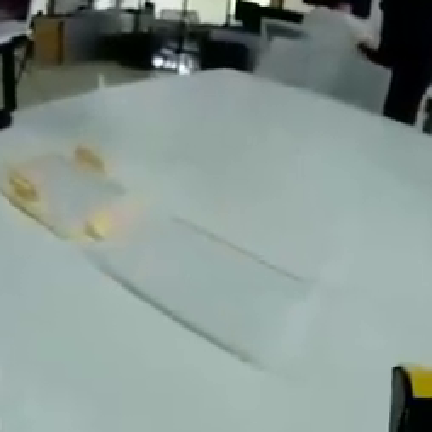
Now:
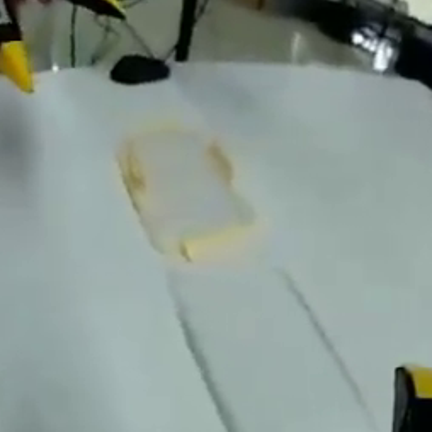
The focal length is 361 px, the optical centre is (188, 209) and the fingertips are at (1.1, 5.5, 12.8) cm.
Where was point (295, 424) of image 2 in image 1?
[263, 318]
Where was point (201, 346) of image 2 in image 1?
[147, 293]
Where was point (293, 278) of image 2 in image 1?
[193, 221]
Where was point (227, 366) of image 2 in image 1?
[177, 298]
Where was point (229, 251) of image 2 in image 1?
[129, 219]
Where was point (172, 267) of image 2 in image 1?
[86, 247]
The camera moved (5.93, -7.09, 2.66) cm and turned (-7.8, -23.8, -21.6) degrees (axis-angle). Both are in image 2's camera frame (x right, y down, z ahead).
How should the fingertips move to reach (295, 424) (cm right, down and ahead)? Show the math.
In image 1: (263, 318)
Lens distortion: too large to triangulate
Depth by eye: about 21.8 cm
Right of the camera: about 7.7 cm
Down from the camera: about 15.5 cm
From the fingertips = (right, down, depth) - fingertips = (7.7, 15.5, 21.8) - (1.1, 5.5, 12.8) = (6.6, 10.0, 9.0) cm
Between the fingers? no
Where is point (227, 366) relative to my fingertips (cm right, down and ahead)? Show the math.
In image 1: (177, 298)
Lens distortion: too large to triangulate
Depth by eye: about 24.8 cm
Right of the camera: about 2.9 cm
Down from the camera: about 11.6 cm
From the fingertips = (right, down, depth) - fingertips = (2.9, 11.6, 24.8) - (1.1, 5.5, 12.8) = (1.8, 6.1, 12.0) cm
Between the fingers? no
